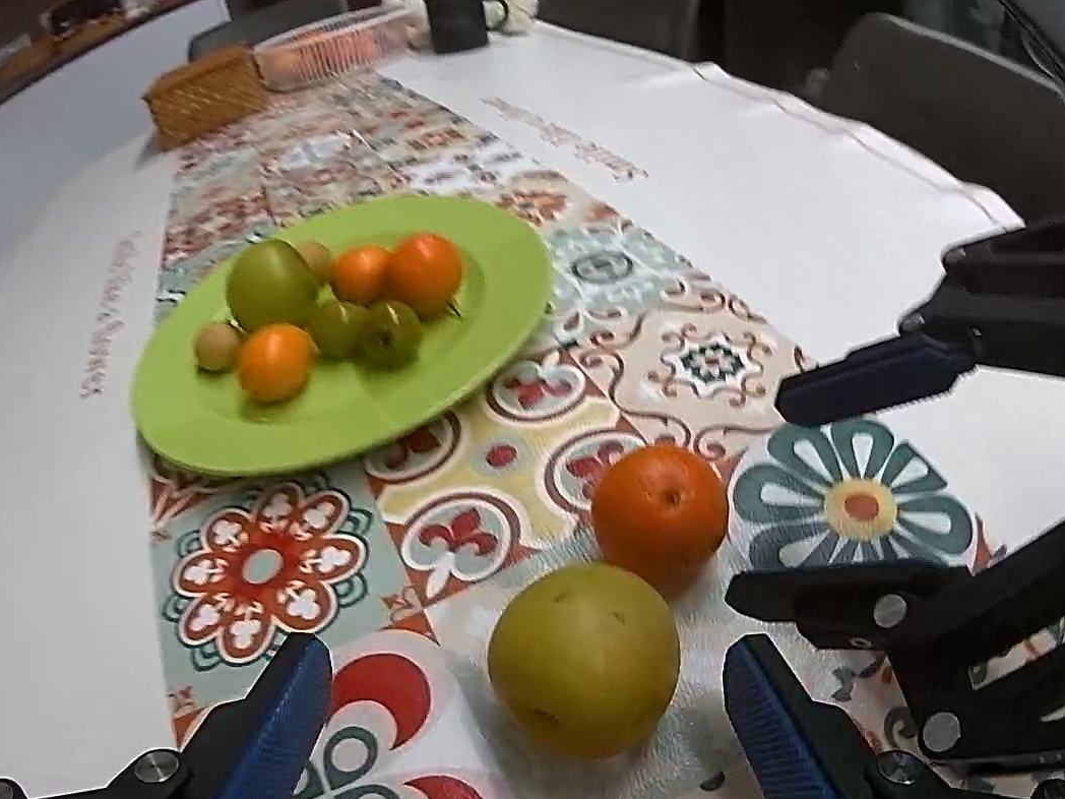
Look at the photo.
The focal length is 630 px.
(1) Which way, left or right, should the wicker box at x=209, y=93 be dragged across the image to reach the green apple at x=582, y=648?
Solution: Right
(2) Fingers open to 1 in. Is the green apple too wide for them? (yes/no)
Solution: Yes
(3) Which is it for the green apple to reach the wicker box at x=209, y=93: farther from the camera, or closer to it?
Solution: Farther
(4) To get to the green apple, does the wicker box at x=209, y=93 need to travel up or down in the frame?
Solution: Down
